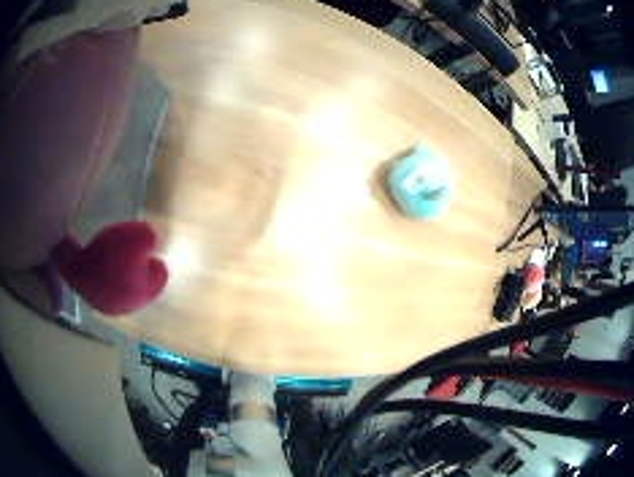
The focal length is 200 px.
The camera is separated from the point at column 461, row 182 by 37.9 centimetres.
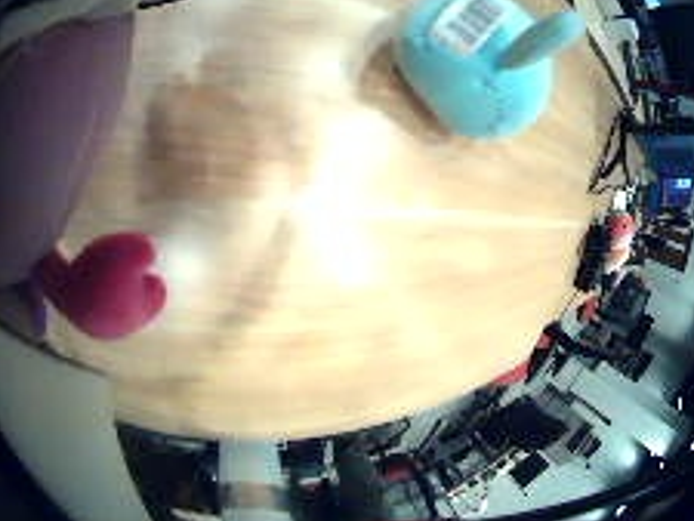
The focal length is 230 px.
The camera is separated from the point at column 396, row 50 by 10.4 centimetres.
